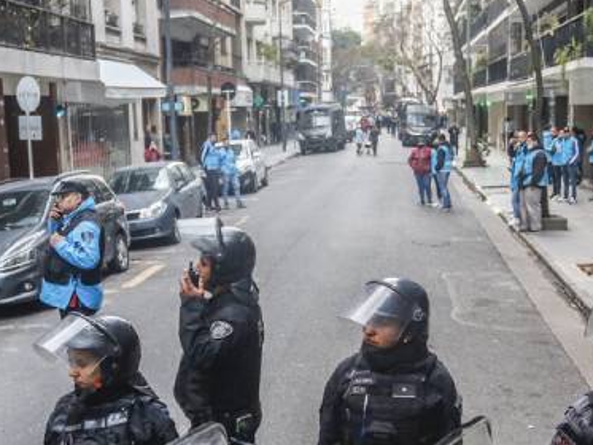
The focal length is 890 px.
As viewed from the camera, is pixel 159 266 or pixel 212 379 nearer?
pixel 212 379

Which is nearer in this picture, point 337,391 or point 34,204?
point 337,391

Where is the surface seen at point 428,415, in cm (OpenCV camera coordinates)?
(50, 74, 334)

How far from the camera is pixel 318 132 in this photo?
49.9 metres

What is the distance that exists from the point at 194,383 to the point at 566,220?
13799 mm

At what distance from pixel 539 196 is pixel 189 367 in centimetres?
1302

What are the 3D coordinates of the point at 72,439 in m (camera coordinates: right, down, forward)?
(-0.86, 0.83, 3.44)

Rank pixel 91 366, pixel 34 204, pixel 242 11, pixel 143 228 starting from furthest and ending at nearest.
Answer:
pixel 242 11, pixel 143 228, pixel 34 204, pixel 91 366

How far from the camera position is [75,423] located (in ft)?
11.4

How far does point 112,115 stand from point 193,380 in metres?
26.3

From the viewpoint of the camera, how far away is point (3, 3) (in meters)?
19.0

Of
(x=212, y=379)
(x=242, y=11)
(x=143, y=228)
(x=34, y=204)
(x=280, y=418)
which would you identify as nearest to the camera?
(x=212, y=379)

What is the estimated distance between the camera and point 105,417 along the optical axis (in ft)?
11.3

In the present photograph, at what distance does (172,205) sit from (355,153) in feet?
109

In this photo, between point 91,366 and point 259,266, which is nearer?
point 91,366

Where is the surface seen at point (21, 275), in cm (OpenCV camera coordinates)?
(-329, 64, 1086)

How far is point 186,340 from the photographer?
423 centimetres

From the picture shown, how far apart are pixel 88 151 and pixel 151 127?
637 centimetres

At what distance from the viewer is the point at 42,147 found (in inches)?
955

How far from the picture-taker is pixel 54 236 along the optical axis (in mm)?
6980

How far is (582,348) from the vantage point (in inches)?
337

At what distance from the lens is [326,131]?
5014 centimetres

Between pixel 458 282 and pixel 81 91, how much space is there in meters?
14.6
